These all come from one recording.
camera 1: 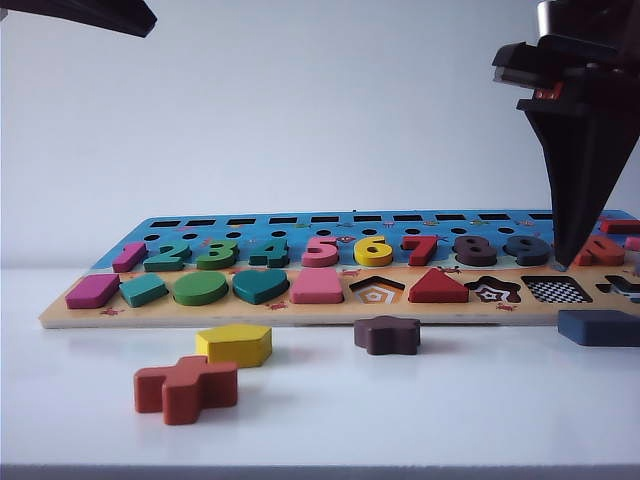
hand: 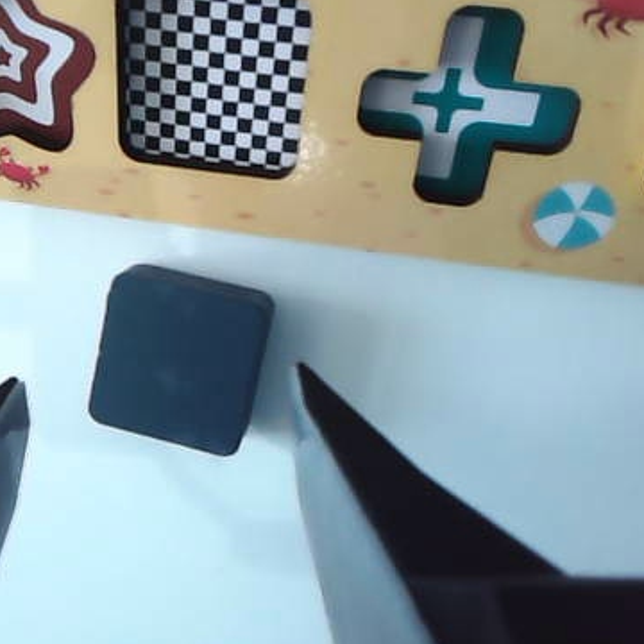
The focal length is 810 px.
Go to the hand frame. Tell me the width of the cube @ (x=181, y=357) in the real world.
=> 0.032m
